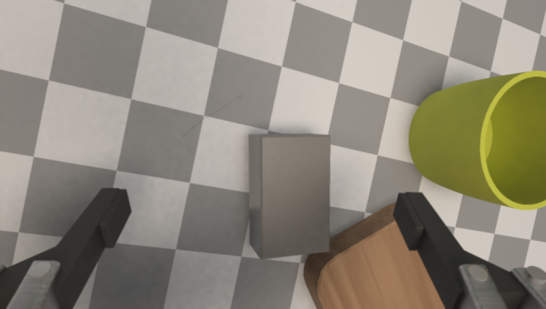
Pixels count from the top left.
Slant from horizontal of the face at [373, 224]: 90 degrees
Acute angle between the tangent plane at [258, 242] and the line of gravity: 2 degrees
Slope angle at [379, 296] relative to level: 0 degrees
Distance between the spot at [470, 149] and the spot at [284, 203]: 3 inches
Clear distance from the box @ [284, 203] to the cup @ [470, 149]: 2 inches
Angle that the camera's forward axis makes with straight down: 18 degrees
